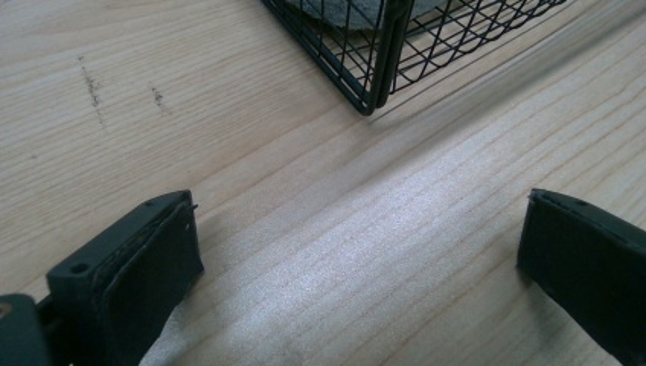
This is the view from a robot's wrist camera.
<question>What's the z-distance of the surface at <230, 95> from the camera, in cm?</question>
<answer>Roughly 12.5 centimetres</answer>
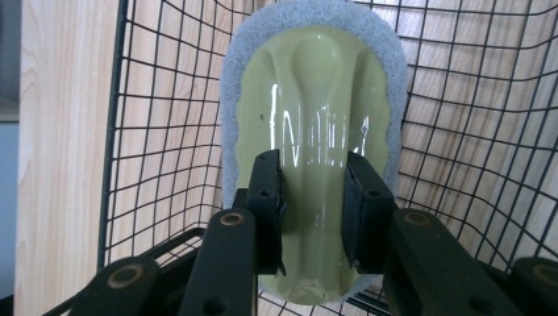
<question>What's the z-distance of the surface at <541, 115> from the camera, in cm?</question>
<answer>Roughly 12.3 centimetres</answer>
